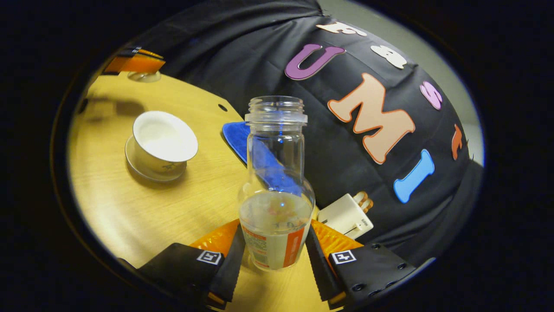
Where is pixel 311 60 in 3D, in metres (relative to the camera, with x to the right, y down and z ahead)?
(0.167, -0.556, 0.497)

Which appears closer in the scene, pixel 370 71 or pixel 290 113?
pixel 290 113

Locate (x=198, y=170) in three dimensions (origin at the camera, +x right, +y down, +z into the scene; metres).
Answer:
(-0.146, 0.022, 0.225)

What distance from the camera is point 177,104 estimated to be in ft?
1.076

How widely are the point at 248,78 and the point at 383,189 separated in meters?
0.917

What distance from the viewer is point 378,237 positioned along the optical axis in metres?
0.468

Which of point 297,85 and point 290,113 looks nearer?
point 290,113

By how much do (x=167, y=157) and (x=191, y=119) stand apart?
0.924 ft

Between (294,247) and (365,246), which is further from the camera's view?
(294,247)

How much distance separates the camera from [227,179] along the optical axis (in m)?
0.271

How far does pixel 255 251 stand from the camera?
0.095m

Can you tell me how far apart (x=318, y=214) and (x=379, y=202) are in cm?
31.0

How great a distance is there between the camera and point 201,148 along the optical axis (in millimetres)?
281

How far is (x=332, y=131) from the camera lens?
0.537 meters

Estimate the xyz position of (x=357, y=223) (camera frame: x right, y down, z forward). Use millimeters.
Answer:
(231, 209, 309)

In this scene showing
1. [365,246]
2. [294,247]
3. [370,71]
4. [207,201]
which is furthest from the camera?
[370,71]

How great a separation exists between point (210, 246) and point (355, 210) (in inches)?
15.21

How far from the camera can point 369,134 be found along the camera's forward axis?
481 millimetres

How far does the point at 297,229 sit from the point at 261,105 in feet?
0.316

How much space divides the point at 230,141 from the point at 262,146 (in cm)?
31.4

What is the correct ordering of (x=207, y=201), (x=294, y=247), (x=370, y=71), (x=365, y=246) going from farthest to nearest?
(x=370, y=71) > (x=207, y=201) > (x=294, y=247) > (x=365, y=246)

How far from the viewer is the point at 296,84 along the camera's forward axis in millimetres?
565

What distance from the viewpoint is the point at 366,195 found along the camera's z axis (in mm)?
383
